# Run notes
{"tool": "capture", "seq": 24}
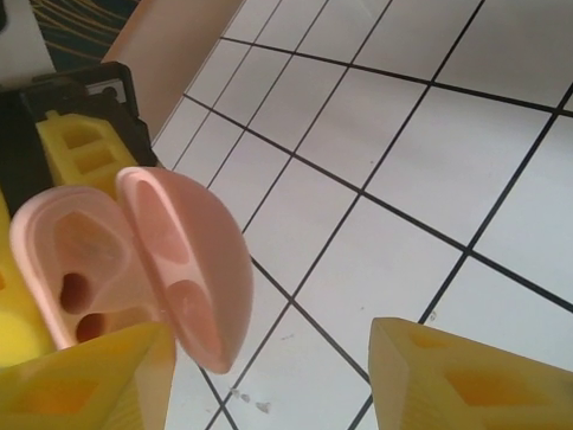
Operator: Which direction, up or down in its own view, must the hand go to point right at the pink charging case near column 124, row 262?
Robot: Up.
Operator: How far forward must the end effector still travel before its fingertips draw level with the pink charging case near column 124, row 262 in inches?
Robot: 0.5 inches.
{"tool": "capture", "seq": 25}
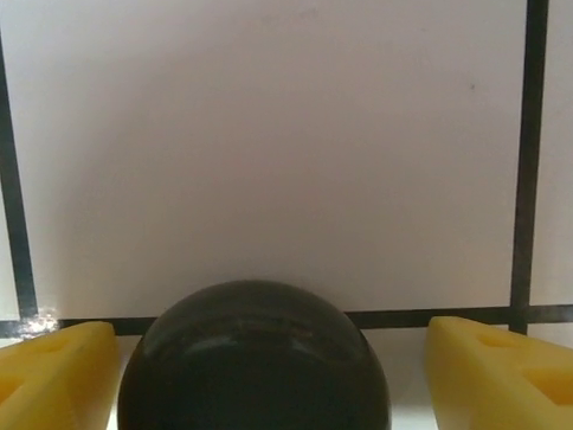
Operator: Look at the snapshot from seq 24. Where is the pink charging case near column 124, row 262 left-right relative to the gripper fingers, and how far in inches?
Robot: Left by 1.2 inches.
